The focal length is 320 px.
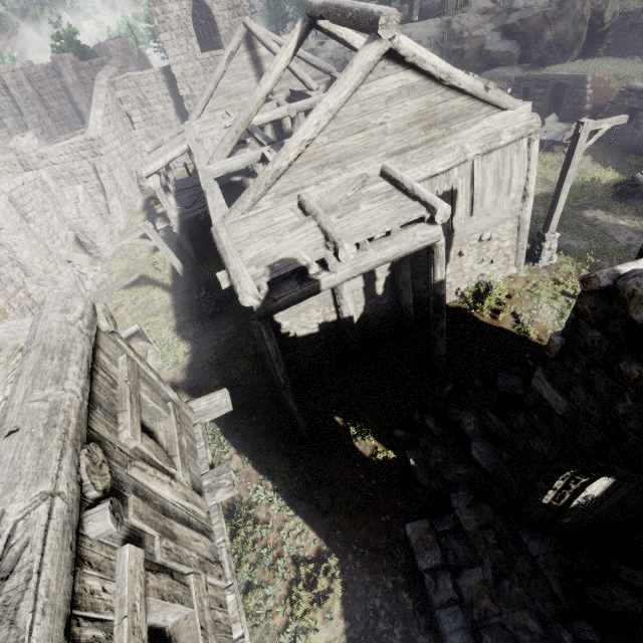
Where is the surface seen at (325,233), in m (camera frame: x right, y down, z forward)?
(0.08, -1.90, 6.95)

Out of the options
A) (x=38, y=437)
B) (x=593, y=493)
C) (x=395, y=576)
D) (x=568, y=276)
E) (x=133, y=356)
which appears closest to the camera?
(x=38, y=437)

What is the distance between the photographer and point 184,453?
4.47m

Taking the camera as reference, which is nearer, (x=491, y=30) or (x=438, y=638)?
(x=438, y=638)

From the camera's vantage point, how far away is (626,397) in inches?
146

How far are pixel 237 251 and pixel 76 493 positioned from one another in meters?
5.62

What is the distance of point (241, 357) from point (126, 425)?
382 inches

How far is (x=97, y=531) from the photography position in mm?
2301

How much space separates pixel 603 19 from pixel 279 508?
140 ft

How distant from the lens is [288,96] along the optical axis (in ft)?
60.8

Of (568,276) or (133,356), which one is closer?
(133,356)

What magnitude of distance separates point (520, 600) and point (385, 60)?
10948 mm

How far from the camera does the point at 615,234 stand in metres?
13.0

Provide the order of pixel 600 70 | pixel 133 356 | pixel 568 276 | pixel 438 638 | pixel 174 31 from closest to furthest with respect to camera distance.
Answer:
pixel 133 356
pixel 438 638
pixel 568 276
pixel 600 70
pixel 174 31

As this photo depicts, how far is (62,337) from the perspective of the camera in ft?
10.4

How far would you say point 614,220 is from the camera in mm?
13555

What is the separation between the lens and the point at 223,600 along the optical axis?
3.75 m

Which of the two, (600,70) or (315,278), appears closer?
(315,278)

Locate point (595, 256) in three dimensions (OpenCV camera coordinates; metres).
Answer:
(10.31, -2.44, 12.11)

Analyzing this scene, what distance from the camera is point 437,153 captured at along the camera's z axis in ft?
28.0

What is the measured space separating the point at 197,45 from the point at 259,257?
24103mm

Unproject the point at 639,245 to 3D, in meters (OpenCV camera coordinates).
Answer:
(12.25, -2.92, 12.38)

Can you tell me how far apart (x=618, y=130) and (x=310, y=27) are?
18.5 metres
